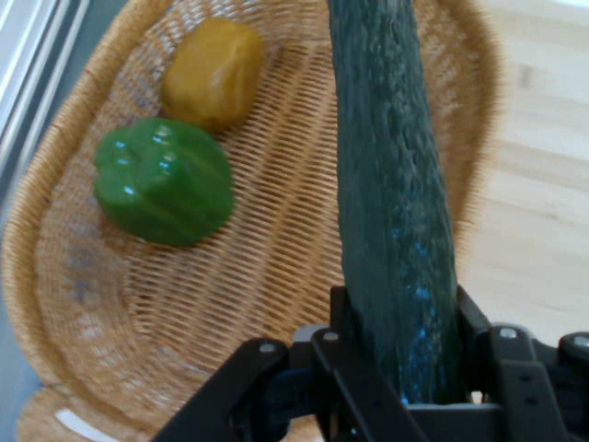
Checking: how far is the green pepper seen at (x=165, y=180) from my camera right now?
About 31.8 cm
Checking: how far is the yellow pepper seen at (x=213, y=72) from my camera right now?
About 37.5 cm
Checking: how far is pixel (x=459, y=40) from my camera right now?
About 37.7 cm
